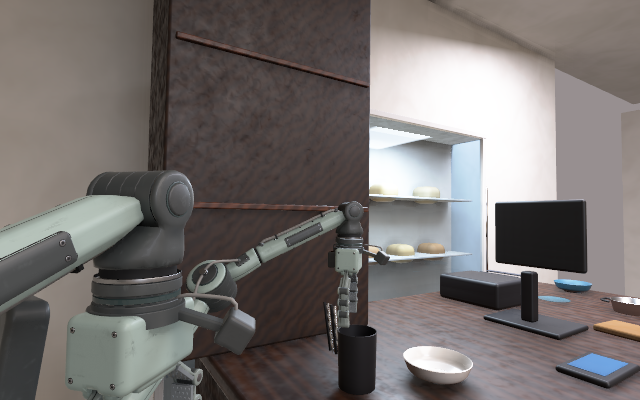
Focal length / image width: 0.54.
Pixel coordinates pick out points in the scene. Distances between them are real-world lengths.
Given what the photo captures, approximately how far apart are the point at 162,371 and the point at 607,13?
3863mm

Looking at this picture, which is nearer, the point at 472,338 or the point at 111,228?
the point at 111,228

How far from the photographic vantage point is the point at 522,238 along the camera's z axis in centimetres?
152.4

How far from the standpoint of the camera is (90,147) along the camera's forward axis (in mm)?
1525

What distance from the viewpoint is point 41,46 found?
4.745 ft

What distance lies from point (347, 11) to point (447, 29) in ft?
5.82

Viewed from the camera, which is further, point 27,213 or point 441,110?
point 441,110

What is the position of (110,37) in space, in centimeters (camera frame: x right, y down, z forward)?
(-92.6, -71.8, 157.7)

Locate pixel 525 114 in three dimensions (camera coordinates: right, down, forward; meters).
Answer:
(1.946, -0.809, 3.377)

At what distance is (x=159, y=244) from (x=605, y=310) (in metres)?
2.13

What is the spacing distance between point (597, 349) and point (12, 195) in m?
2.19

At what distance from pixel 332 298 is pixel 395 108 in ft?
5.27

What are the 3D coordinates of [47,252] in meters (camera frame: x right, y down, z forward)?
(-0.148, 0.029, 0.194)

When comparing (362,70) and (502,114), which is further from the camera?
(502,114)

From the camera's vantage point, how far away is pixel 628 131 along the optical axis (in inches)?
215.68

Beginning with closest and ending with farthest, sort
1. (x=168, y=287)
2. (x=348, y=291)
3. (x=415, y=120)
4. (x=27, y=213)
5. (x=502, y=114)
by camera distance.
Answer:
(x=168, y=287), (x=348, y=291), (x=27, y=213), (x=415, y=120), (x=502, y=114)

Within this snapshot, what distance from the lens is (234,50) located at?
113.4 centimetres

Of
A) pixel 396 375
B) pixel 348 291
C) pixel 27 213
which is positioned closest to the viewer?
pixel 348 291

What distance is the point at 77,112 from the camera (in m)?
1.50

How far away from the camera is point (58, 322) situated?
1.45 m

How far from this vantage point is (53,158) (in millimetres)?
1456

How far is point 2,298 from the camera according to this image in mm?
174

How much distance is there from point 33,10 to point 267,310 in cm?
151.6
